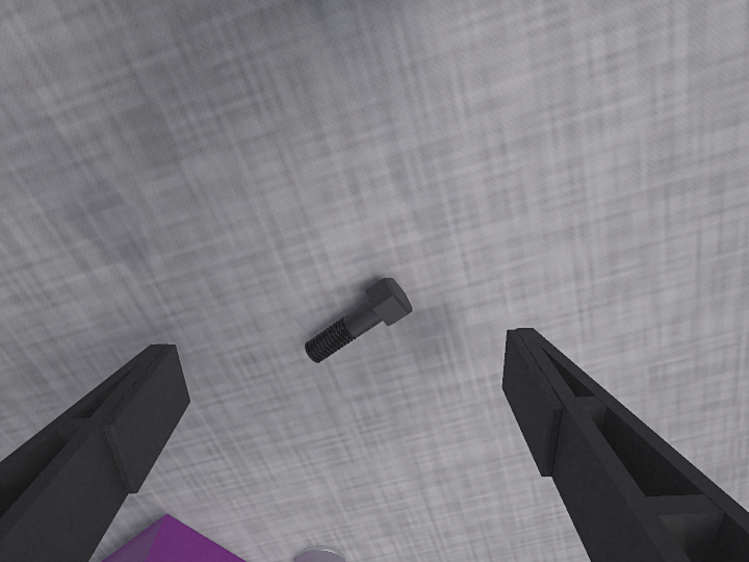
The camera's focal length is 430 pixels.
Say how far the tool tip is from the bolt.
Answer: 2.1 cm
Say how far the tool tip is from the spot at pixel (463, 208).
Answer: 5.6 cm
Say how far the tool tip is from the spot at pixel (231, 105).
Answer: 7.3 cm
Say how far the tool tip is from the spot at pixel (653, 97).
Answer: 10.7 cm
